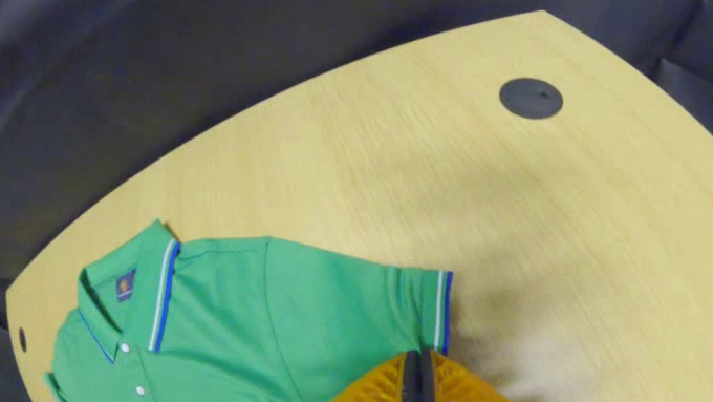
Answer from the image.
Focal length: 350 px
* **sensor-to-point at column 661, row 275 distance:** 14.1 cm.
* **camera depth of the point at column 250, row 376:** 18.7 cm.
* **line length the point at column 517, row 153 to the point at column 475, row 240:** 8.2 cm.
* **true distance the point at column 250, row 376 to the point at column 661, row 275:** 27.8 cm.
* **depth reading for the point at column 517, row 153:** 21.8 cm.
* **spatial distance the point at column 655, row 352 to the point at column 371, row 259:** 19.4 cm.
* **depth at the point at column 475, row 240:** 19.5 cm.
